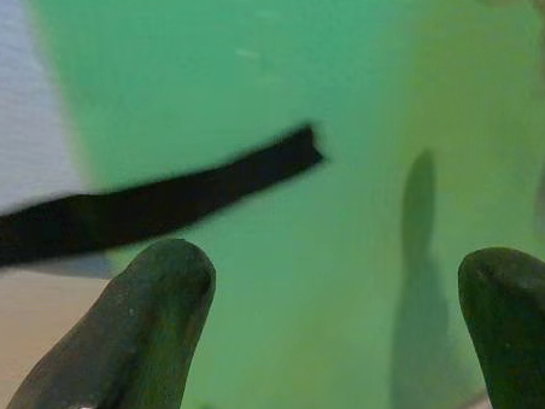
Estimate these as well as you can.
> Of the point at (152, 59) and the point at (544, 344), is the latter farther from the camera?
no
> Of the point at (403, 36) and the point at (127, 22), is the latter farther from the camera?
no
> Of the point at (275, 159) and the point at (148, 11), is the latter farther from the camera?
no
